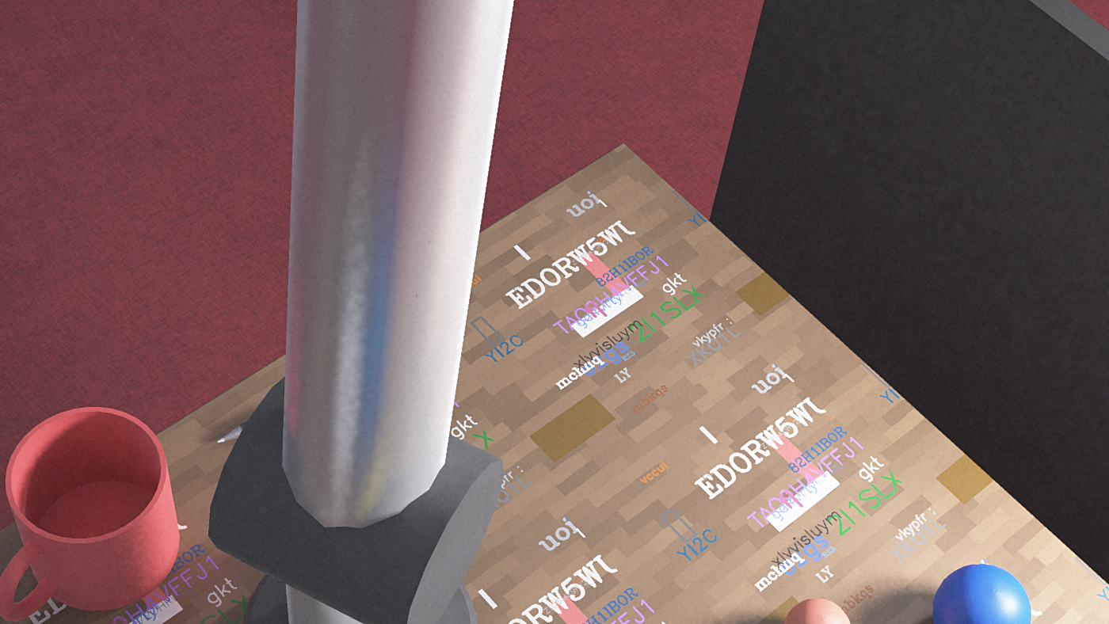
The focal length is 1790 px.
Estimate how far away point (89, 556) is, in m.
0.979
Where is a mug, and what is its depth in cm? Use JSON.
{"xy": [86, 498], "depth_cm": 107.0}
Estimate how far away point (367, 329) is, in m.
0.725
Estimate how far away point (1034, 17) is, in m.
1.103
